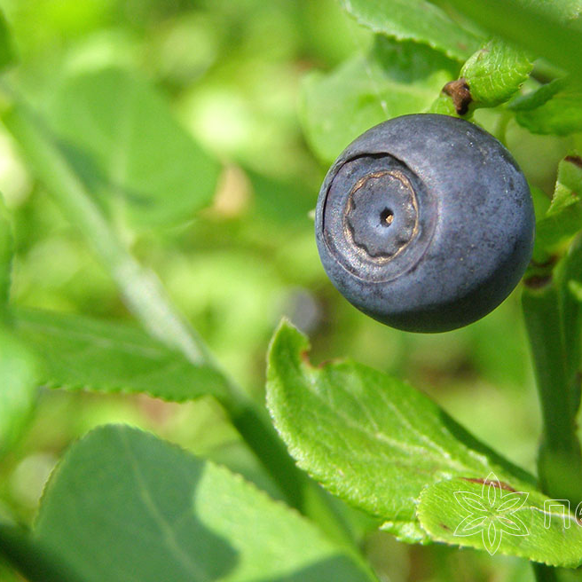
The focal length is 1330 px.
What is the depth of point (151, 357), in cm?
6.0
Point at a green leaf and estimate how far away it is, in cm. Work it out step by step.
Pixel: (371, 434)
Edges: (267, 375), (528, 490)
Size in the image = √((528 - 267)² + (490 - 375)²) = 285 px
Physical size ≈ 1.1 cm
Distance = focal length · physical size / size in the image = 1330 · 1.1 / 285 = 5.1 cm
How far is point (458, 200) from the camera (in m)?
0.048
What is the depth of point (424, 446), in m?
0.054
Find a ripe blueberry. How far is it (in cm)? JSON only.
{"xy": [425, 222], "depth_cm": 4.8}
